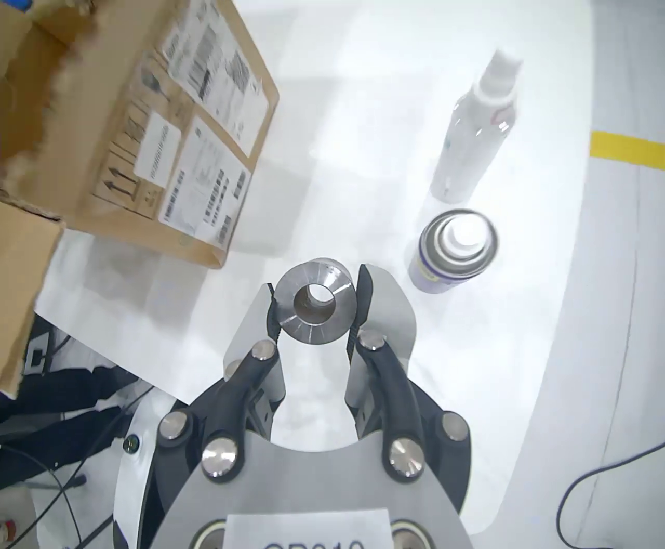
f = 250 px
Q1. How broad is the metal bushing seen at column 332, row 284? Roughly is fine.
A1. roughly 0.04 meters

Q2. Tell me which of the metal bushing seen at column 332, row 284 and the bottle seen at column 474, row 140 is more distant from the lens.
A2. the bottle

